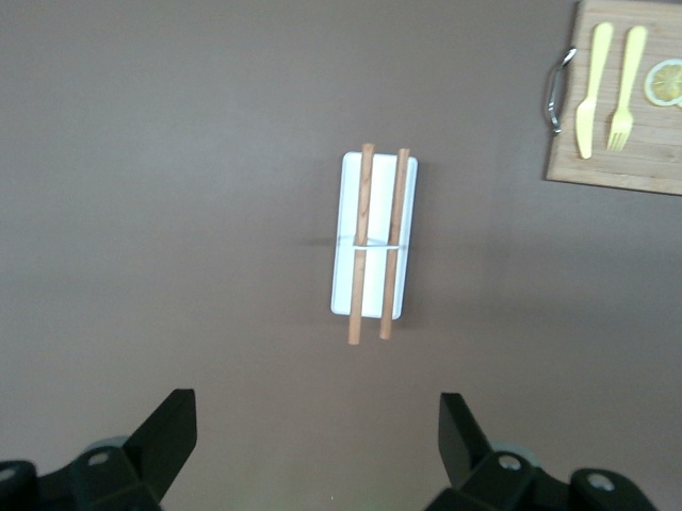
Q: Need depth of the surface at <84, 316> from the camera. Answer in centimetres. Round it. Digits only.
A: 66
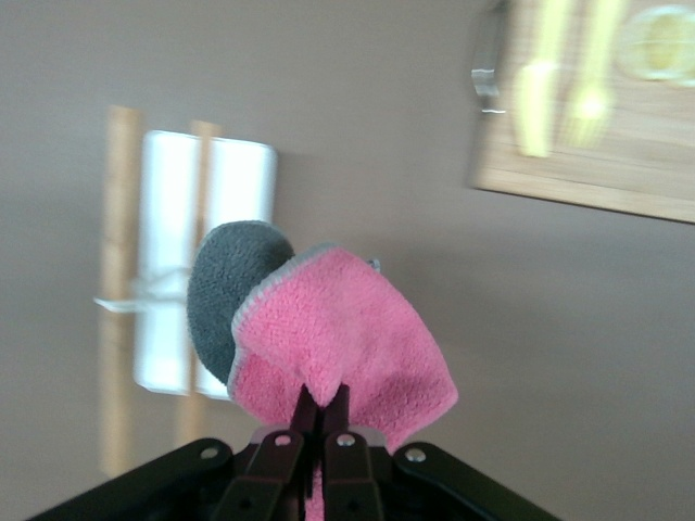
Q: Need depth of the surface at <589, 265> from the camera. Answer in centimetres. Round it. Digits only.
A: 40
